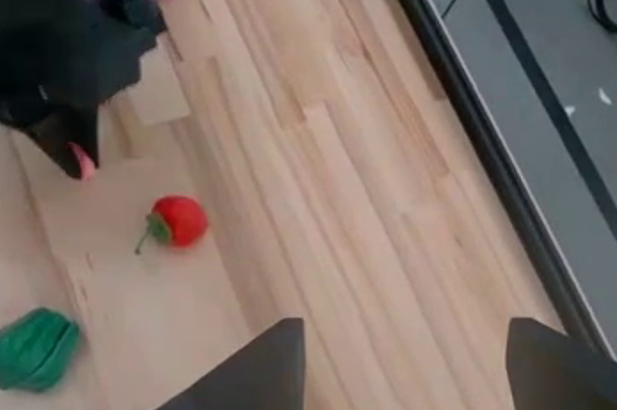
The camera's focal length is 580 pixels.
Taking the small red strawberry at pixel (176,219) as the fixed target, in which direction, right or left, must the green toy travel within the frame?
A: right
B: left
A
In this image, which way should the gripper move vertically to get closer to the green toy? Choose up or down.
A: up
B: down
B
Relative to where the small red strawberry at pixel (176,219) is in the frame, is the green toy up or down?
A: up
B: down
B
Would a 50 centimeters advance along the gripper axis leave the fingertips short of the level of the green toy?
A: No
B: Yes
A
